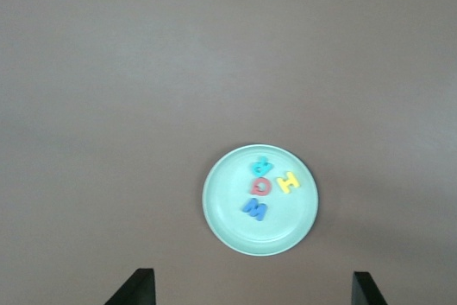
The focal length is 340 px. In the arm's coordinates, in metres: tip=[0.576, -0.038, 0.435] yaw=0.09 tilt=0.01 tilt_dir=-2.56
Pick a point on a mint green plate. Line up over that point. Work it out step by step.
Mint green plate: at (288, 216)
Spot straight below the gripper: (272, 173)
Gap right in the image ~ 0.026 m
Gap up in the image ~ -0.079 m
Image right, in the arm's axes = (cos(yaw), sin(yaw)) = (cos(0.09), sin(0.09)) = (0.996, 0.090)
Image up, in the arm's axes = (-sin(yaw), cos(yaw)) = (-0.090, 0.996)
Move = gap right * image right + gap up * image up = 0.026 * (0.996, 0.090) + (-0.079) * (-0.090, 0.996) = (0.033, -0.076) m
Goal = tip + move = (0.576, -0.038) + (0.033, -0.076) = (0.609, -0.114) m
Length of the move = sqrt(0.033**2 + (-0.076)**2) = 0.083 m
Lined up before the move (within 0.02 m)? 0.083 >= 0.02, so no
